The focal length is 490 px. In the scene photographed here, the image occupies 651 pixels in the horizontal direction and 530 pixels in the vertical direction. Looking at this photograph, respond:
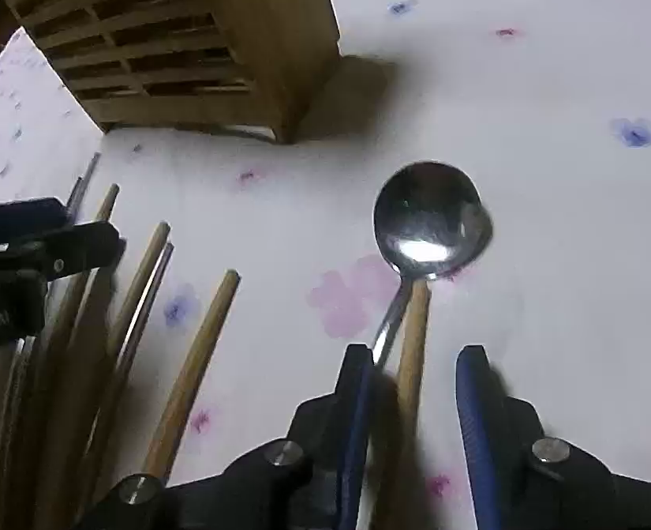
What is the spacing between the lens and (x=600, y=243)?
12.7 centimetres

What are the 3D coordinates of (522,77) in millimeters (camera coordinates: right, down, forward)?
(77, -75, 172)

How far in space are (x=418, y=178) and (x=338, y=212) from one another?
0.03 m

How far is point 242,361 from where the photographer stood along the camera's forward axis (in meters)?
0.15

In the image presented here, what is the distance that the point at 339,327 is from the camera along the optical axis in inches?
5.71

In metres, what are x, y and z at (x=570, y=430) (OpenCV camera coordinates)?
(0.060, 0.043, 0.106)

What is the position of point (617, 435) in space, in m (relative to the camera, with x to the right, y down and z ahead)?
(0.070, 0.044, 0.100)

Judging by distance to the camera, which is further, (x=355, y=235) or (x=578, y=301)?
(x=355, y=235)

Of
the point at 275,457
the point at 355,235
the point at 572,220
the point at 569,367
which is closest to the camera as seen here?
the point at 275,457

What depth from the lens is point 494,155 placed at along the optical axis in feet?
0.52

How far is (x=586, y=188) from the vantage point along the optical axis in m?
0.14

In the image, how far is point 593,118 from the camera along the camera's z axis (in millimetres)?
150

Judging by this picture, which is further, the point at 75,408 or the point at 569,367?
the point at 75,408

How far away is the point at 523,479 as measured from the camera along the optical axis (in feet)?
0.23

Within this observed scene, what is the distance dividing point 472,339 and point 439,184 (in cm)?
4.7

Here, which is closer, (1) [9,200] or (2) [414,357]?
(2) [414,357]

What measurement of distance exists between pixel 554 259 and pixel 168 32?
16.1 centimetres

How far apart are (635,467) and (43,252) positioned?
19.6 centimetres

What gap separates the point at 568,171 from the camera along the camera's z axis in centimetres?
14.4

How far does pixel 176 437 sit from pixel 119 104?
17.1 cm

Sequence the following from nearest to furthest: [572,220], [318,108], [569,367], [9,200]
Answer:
[569,367] → [572,220] → [318,108] → [9,200]

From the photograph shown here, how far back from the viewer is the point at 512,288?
0.13 m
